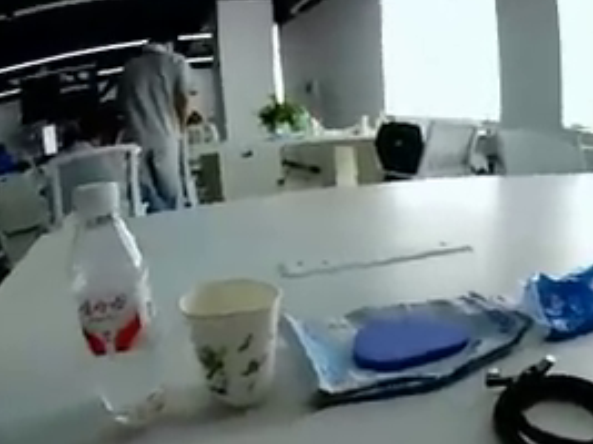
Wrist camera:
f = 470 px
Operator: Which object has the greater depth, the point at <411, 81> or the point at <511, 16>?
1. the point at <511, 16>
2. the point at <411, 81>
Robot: 2.
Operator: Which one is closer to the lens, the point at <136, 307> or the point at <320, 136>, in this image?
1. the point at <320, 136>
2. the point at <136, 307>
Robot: 2.
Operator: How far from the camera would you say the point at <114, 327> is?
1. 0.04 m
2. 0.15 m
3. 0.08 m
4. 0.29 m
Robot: 4.
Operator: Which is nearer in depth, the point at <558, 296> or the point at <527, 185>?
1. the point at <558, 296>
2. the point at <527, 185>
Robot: 1.
